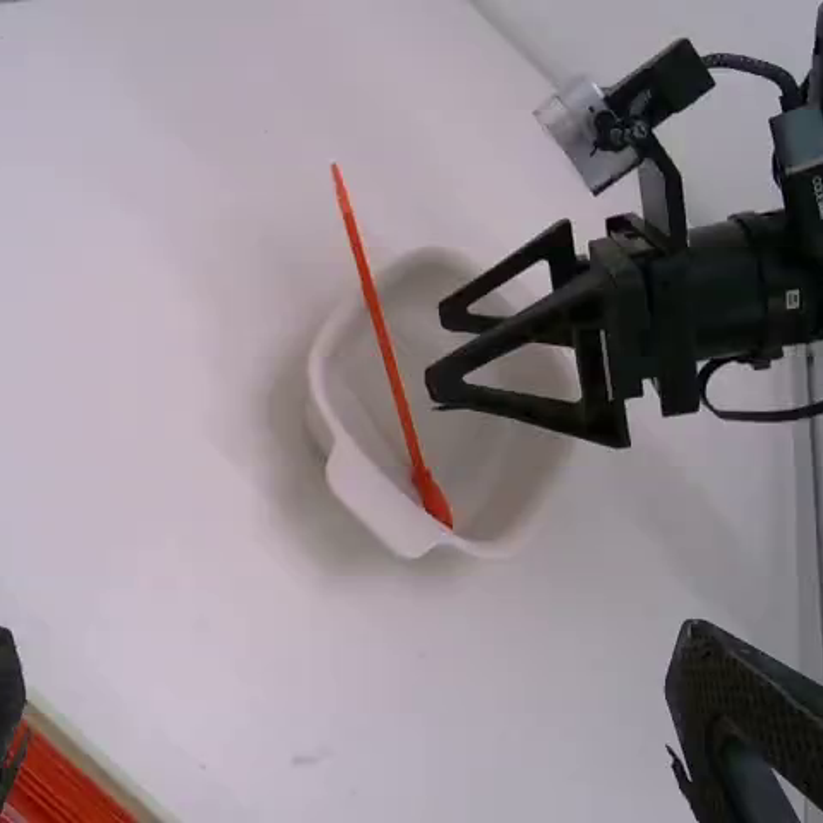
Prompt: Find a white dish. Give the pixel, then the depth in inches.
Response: (x=362, y=496), 11.5 in

